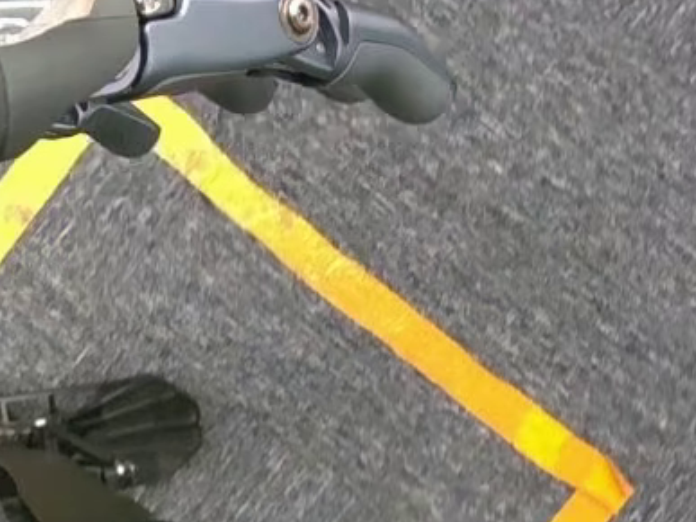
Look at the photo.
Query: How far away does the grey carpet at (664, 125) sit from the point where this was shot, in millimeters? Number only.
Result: 454
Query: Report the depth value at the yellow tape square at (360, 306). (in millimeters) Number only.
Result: 436
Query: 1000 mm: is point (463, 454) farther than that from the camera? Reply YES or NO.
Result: NO
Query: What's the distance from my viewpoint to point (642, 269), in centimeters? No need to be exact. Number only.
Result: 46
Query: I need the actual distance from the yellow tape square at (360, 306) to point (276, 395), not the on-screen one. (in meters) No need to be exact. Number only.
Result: 0.07
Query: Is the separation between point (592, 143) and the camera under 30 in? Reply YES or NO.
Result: YES
